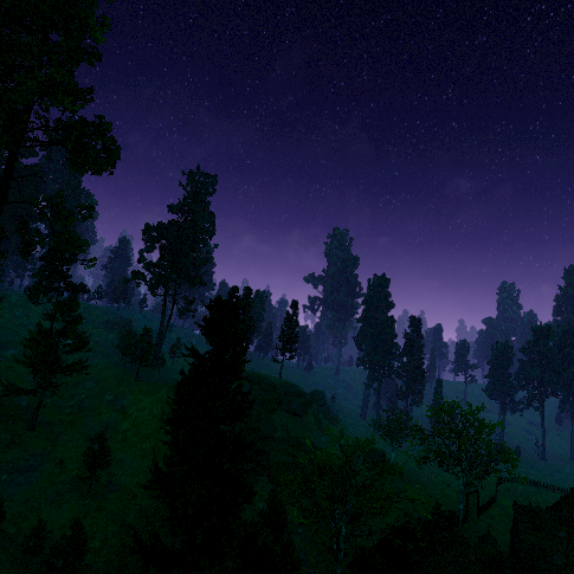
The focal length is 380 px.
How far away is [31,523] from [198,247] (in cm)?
5191

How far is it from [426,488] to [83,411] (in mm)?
55089

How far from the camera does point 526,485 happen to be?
2747 inches

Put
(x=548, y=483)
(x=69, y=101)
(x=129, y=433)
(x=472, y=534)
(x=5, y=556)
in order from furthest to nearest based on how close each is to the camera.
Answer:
(x=548, y=483) → (x=129, y=433) → (x=472, y=534) → (x=69, y=101) → (x=5, y=556)

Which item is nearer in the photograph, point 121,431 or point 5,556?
point 5,556

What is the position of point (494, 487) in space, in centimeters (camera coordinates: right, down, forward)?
(3799, 3632, 6807)

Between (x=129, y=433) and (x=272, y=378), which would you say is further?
(x=272, y=378)

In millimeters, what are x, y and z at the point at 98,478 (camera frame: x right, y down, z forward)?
(-20723, 21219, 45302)

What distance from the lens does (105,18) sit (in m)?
52.2

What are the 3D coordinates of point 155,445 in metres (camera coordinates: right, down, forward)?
(-17.54, 21.35, 54.27)

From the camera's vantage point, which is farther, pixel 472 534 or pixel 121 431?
pixel 121 431

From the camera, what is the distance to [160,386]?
6289cm

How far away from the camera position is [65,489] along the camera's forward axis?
42802mm

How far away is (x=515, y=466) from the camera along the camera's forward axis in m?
41.8

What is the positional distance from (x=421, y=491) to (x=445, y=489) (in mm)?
6070

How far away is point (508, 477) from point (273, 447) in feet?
165

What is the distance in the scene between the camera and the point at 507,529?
53535 mm

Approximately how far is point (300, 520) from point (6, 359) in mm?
57766

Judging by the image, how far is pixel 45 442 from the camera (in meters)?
48.5

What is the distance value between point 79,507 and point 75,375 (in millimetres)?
29243

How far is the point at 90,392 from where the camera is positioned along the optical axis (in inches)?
2418

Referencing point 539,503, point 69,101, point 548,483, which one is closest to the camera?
point 69,101

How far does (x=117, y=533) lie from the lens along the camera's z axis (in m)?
39.0
